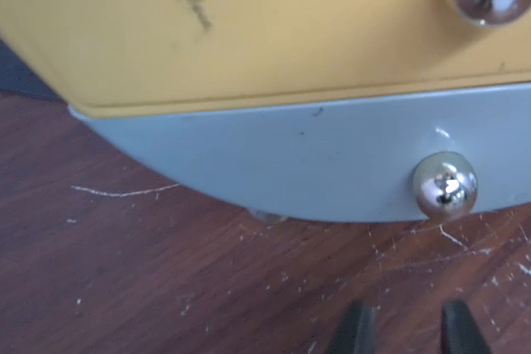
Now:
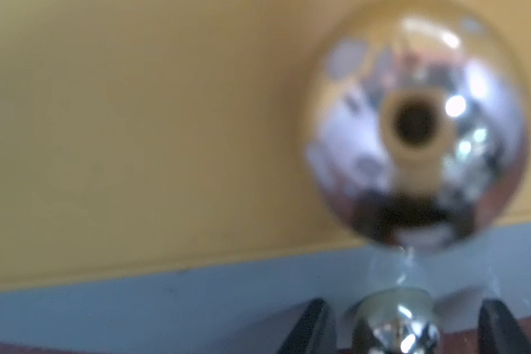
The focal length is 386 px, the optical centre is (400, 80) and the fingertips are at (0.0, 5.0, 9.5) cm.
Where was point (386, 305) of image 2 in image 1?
[438, 162]
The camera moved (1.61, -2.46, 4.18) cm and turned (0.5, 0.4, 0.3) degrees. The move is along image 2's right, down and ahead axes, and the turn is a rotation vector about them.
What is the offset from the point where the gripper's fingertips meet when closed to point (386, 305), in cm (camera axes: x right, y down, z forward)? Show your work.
In image 1: (438, 162)
Lens distortion: small
With the camera's turn undone = (438, 162) rotated by (-0.5, -0.4, -0.3) degrees = (436, 165)
Parallax in y = 165 - 305 = -140 px
Pixels from centre = 165 - 80 = 85 px
Depth = (focal length × move down - pixels from centre × move ahead) / parallax = (386 × (-2.46) - 85 × 4.18) / (-140) = (-949.56 - 355.3) / (-140) = -1304.86 / (-140) = 9.3 cm
Right of the camera ≈ -0.3 cm
Down from the camera ≈ 5.0 cm
Offset = (right, down, depth) - fingertips = (-0.3, 5.0, 9.3) - (0.0, 5.0, 9.5) = (-0.3, 0.0, -0.2) cm
Between the fingers? yes
